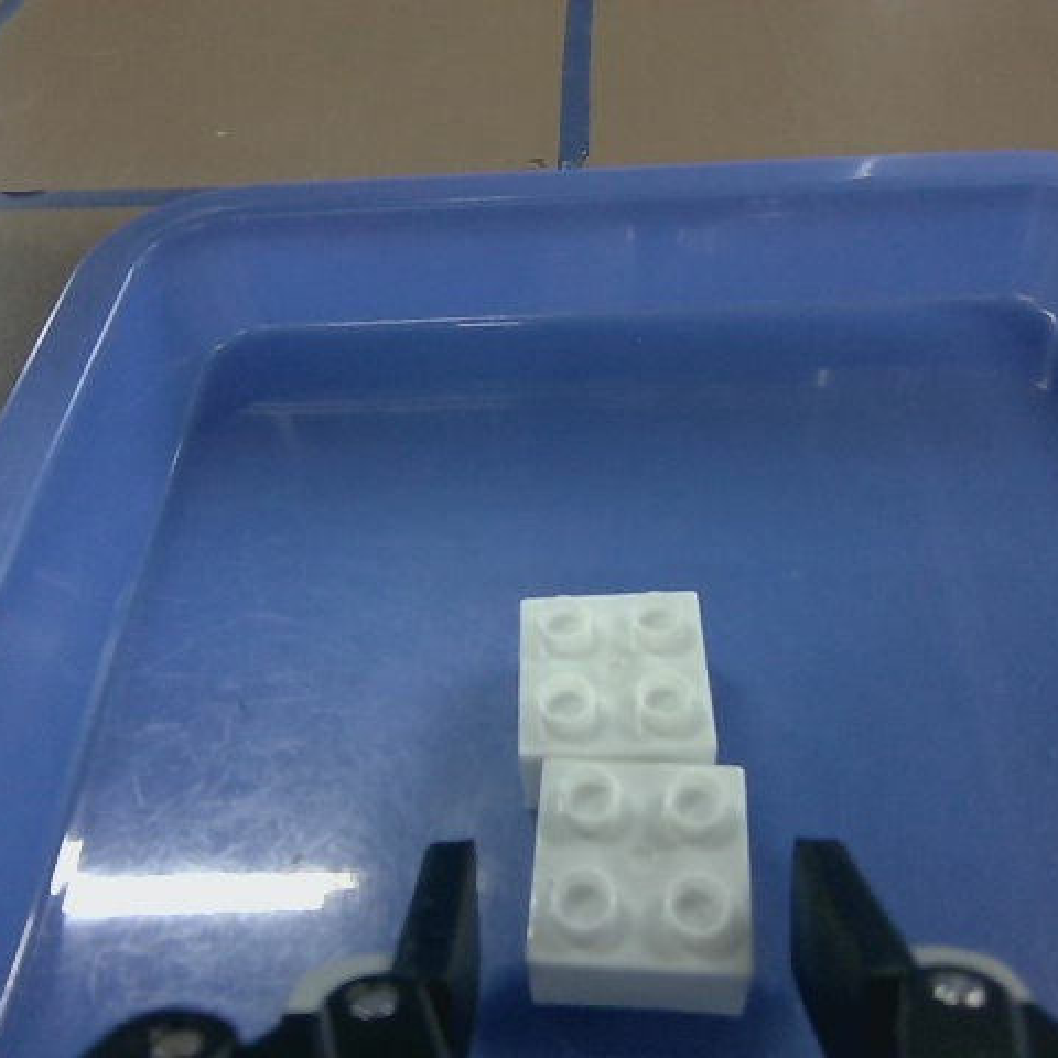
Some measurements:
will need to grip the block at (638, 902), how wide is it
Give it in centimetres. About 3.1 cm.
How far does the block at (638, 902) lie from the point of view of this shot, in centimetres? About 14.6 cm.
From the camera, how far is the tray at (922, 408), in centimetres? About 24.2 cm.
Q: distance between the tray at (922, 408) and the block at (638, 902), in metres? About 0.147 m.
